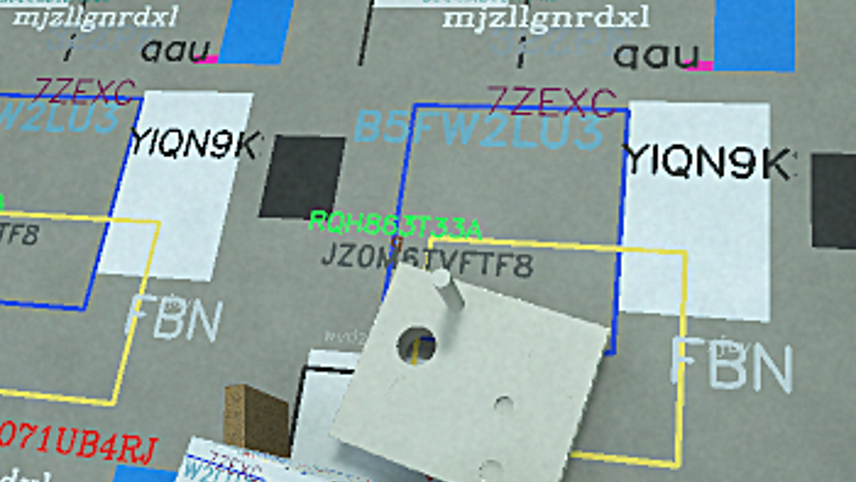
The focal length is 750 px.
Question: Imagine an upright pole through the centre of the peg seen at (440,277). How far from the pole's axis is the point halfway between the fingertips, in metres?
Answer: 0.142 metres

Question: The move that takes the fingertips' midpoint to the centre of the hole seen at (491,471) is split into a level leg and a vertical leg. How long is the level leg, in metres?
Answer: 0.051 metres

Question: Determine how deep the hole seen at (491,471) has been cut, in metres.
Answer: 0.003 metres

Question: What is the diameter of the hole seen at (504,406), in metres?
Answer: 0.010 metres

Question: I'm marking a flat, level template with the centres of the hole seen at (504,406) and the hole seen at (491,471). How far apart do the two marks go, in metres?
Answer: 0.034 metres

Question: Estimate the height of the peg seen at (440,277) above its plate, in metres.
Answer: 0.047 metres

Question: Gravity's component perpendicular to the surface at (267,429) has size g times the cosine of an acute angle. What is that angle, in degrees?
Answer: 90 deg

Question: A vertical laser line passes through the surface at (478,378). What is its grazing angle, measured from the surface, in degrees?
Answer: 90 deg

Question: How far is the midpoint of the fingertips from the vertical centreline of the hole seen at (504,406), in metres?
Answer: 0.080 metres

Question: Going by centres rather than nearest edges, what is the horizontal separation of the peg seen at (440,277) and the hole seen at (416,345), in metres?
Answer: 0.032 metres

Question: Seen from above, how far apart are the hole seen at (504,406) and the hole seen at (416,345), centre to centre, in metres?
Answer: 0.059 metres

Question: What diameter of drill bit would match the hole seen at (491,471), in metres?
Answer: 0.012 metres

